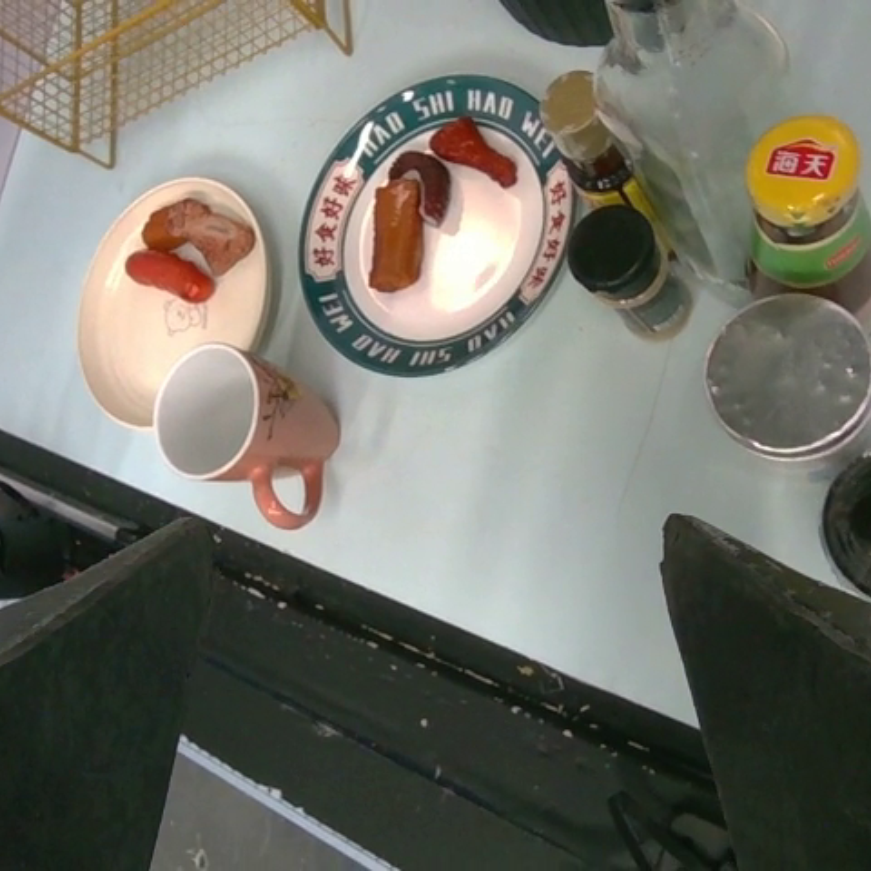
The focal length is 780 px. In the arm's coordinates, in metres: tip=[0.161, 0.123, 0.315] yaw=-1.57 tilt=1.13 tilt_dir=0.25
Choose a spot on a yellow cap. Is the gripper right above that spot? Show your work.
Yellow cap: at (802, 162)
Going straight down, the gripper lands at: (706, 564)
Gap right in the picture: about 0.068 m
Gap up in the picture: about 0.117 m
Picture right, in the arm's axes = (cos(yaw), sin(yaw)) = (cos(-1.57), sin(-1.57)) = (0.001, -1.000)
Picture up, in the arm's axes = (-sin(yaw), cos(yaw)) = (1.000, 0.001)
Move = gap right * picture right + gap up * picture up = 0.068 * (0.001, -1.000) + 0.117 * (1.000, 0.001) = (0.117, -0.068) m
Target = tip + move = (0.161, 0.123) + (0.117, -0.068) = (0.278, 0.055) m
Distance to move = sqrt(0.117^2 + (-0.068)^2) = 0.135 m
Lined up (within 0.02 m)? 0.135 >= 0.02, so no
